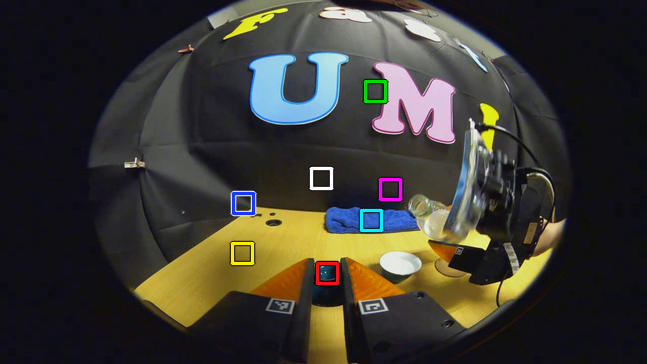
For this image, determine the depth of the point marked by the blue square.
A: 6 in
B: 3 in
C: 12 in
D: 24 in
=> D
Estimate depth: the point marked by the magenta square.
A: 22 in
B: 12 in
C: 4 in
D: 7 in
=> A
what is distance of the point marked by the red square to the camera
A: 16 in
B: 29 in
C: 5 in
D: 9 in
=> C
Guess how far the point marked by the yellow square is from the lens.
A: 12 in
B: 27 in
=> A
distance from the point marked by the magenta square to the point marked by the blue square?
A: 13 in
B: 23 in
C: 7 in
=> B
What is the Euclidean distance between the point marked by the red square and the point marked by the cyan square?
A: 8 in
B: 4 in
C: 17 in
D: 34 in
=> C
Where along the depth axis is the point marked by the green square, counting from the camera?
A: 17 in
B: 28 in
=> A
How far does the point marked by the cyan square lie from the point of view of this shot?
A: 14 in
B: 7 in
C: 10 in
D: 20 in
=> D
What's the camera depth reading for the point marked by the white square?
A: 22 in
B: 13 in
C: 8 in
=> A
